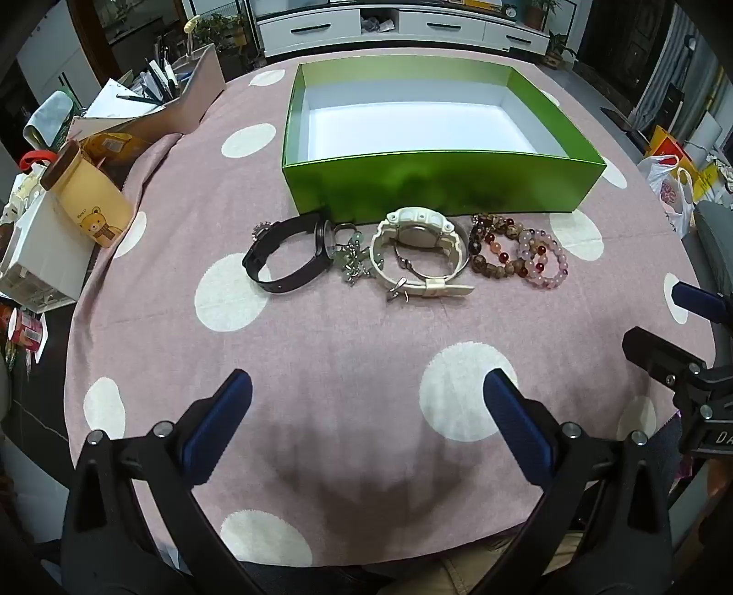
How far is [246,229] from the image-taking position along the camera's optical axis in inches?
9.13

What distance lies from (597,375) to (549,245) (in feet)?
0.405

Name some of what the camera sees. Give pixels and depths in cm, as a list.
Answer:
- empty green box (440, 183): 19.4 cm
- bench (366, 330): 19.2 cm

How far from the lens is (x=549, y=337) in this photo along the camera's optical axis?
0.183m

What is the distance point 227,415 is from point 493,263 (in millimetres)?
208

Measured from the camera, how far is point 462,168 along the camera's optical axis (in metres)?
0.180

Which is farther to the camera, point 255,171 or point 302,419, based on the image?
point 255,171

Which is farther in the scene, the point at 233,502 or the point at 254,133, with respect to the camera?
the point at 254,133

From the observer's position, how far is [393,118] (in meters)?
0.290

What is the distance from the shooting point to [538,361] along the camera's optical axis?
0.176 m

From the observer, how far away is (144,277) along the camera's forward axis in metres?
0.217

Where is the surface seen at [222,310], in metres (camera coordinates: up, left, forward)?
(-0.016, 0.113, 0.201)

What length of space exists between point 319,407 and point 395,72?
0.361 metres

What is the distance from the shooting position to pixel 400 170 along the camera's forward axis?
17.9 cm

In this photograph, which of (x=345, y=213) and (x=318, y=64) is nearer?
(x=345, y=213)

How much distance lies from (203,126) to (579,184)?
0.483 metres

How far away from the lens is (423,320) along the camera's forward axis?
193mm

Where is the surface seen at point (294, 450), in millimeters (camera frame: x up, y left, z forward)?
(-105, 47, 160)
